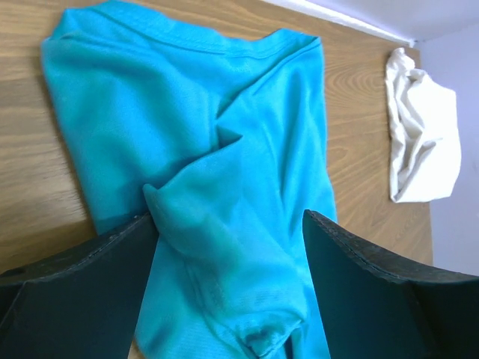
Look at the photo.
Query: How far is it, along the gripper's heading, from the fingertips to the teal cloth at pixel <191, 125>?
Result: Around 41 millimeters
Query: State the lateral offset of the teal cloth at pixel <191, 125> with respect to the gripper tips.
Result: 20 millimeters left
